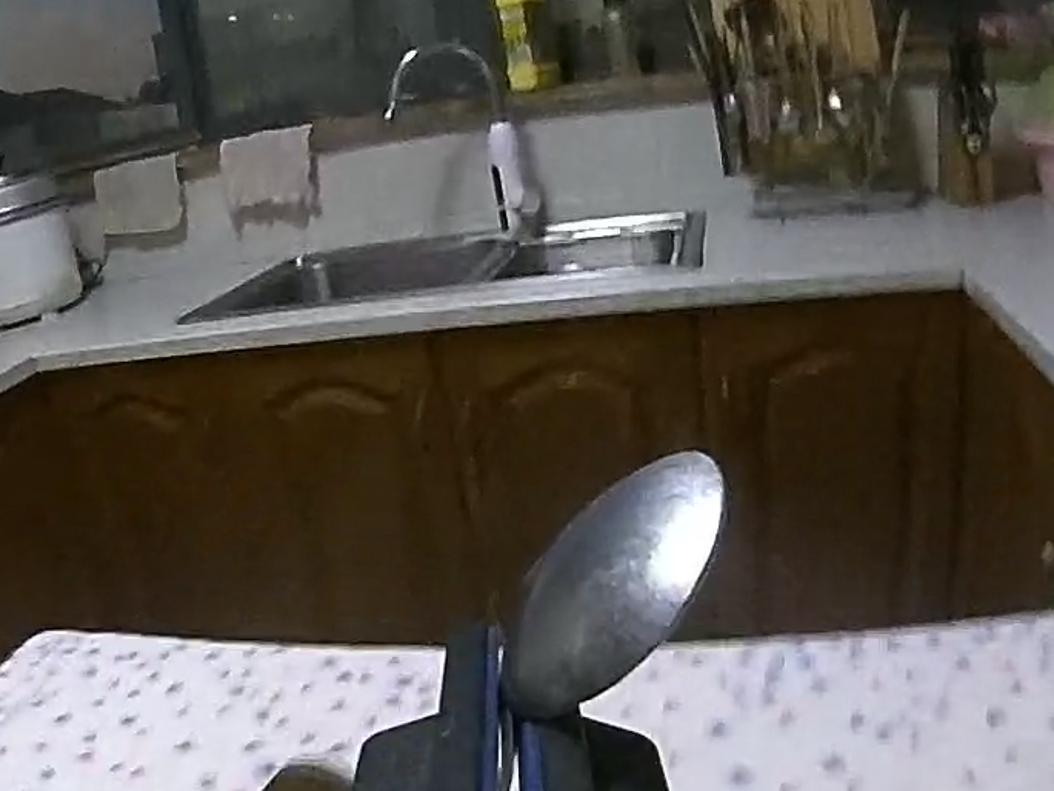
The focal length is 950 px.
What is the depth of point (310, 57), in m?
1.93
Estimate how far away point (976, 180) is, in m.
1.38
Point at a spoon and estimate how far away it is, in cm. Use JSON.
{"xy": [613, 585], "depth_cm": 10.3}
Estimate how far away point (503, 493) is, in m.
1.36
